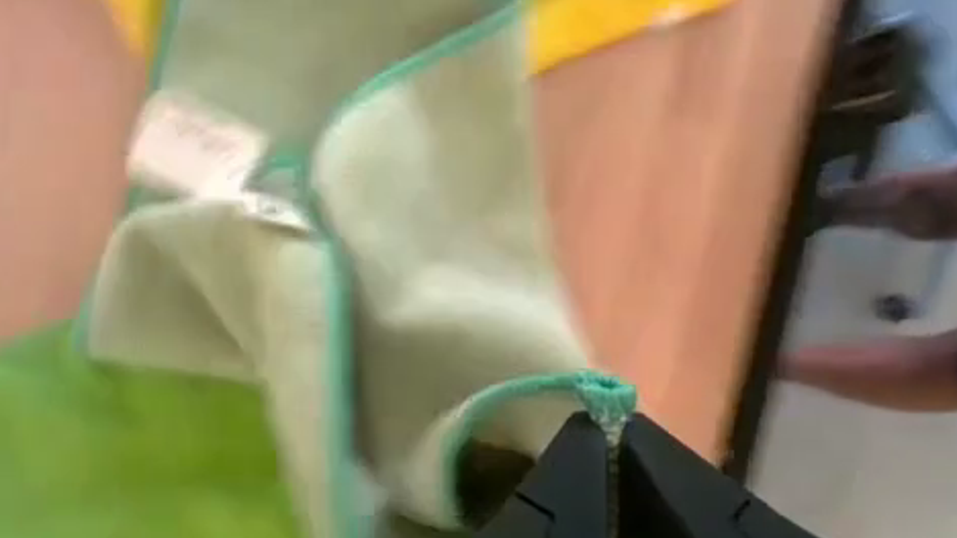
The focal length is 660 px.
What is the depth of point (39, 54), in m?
0.261
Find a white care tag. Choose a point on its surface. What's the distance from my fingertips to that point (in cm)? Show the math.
Where the fingertips would meet: pixel (605, 449), depth ≈ 11.0 cm
White care tag: pixel (199, 150), depth ≈ 28.1 cm
Forward = object depth - fingertip depth = 28.1 - 11.0 = 17.1 cm
Right of the fingertips ≈ -15.7 cm
Down from the fingertips ≈ -9.7 cm
Total distance = √(forward² + right² + down²) = √(17.1² + (-15.7)² + (-9.7)²) = 25.2 cm
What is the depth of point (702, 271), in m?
0.384
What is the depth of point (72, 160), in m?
0.269
